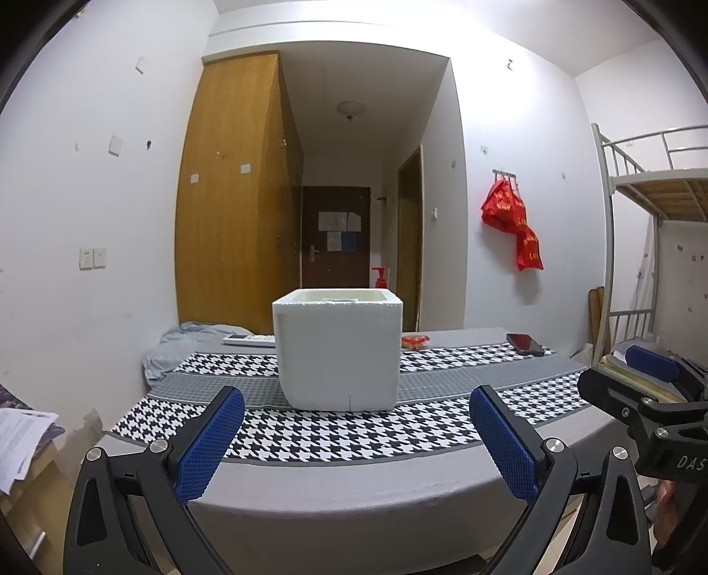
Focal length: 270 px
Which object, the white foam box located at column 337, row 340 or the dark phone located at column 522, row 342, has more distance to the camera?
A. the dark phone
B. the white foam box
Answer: A
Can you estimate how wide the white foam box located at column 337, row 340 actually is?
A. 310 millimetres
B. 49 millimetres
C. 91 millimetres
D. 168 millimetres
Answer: D
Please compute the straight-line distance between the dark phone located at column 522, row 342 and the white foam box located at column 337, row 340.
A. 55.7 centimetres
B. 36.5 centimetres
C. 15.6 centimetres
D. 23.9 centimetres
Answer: A
